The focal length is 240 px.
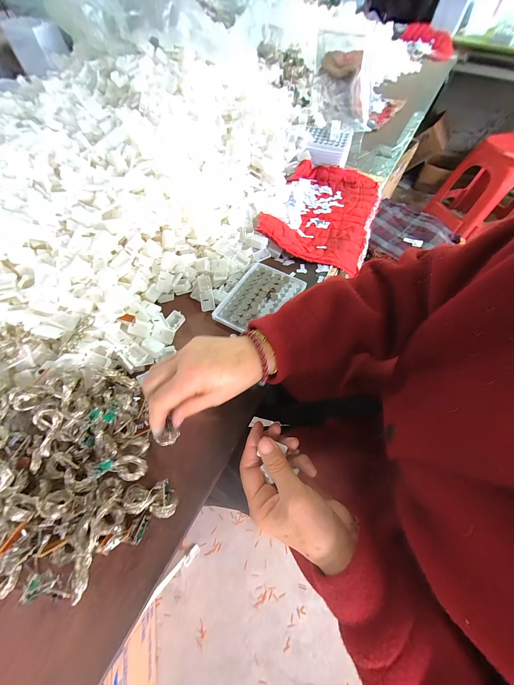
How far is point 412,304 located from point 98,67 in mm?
721

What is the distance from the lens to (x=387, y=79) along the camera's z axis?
968 millimetres

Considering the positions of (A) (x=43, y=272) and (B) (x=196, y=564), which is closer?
(A) (x=43, y=272)

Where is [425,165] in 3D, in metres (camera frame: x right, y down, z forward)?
(1.362, -1.436, 1.948)

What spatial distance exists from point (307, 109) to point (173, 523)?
36.66 inches

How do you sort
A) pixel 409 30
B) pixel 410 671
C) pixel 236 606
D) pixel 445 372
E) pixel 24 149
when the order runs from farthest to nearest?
pixel 409 30
pixel 236 606
pixel 24 149
pixel 445 372
pixel 410 671

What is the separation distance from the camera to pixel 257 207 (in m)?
0.456

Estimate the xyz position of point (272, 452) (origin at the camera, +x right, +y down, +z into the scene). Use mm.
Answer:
(14, 106, 230)

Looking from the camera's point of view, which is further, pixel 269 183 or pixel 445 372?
pixel 269 183

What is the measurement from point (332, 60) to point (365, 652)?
4.020ft

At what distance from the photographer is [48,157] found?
0.410m

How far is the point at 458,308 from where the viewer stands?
0.217m

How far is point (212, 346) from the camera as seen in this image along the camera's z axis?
23.8 centimetres

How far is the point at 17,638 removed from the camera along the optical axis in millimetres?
193

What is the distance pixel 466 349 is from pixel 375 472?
0.191 meters

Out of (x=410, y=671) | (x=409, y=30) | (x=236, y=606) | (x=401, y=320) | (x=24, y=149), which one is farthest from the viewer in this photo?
(x=409, y=30)

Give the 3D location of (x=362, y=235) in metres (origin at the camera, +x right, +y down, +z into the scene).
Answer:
(0.202, -0.205, 0.460)

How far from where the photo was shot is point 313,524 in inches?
7.82

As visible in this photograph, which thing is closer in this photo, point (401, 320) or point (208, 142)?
point (401, 320)

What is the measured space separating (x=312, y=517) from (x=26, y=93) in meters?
1.125

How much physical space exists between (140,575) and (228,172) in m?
0.592

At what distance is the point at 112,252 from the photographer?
1.115 feet

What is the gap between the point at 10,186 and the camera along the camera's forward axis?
369 millimetres
